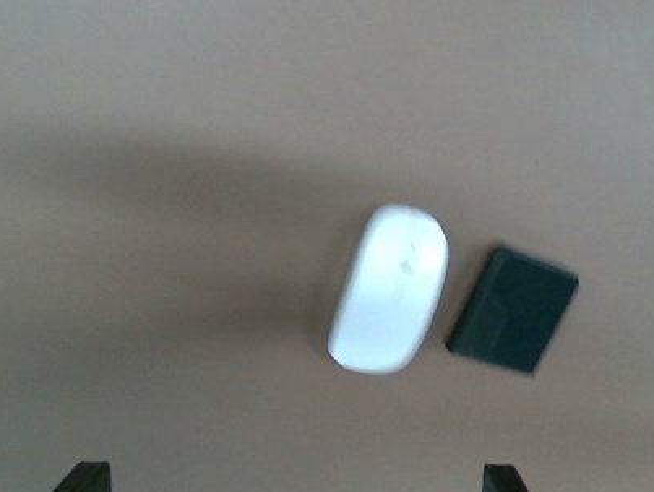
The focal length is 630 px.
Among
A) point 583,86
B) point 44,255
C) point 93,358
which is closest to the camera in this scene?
point 44,255

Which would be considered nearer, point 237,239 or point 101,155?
point 101,155

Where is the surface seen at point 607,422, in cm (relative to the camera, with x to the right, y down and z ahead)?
(23.9, 15.0, 53.0)

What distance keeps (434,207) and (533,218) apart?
79 mm

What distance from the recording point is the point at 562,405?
509 millimetres

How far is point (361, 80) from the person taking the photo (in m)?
0.379

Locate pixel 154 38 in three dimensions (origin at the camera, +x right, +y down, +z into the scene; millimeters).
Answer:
(-94, -113, 342)

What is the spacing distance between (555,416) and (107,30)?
43.4cm

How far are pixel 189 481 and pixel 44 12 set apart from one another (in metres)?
0.310

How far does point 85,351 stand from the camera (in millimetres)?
388

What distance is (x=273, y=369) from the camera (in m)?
0.427

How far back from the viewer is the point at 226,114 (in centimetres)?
36.5

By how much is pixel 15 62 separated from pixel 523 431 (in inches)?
17.41

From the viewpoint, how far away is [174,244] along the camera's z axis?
1.252 feet

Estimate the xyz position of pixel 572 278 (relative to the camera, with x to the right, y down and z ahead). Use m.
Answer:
(0.179, 0.024, 0.456)

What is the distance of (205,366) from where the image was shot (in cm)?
41.3

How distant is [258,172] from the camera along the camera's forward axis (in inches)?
15.02

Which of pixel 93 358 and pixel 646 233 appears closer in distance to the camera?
pixel 93 358

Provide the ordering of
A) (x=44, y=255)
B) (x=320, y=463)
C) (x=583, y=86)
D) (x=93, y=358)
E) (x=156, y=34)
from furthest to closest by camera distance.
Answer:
(x=320, y=463)
(x=583, y=86)
(x=93, y=358)
(x=44, y=255)
(x=156, y=34)

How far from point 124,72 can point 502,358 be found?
1.052 feet

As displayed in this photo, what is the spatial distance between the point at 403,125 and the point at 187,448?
259 mm

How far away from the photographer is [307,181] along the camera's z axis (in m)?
0.391

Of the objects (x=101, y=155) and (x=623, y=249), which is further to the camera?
(x=623, y=249)
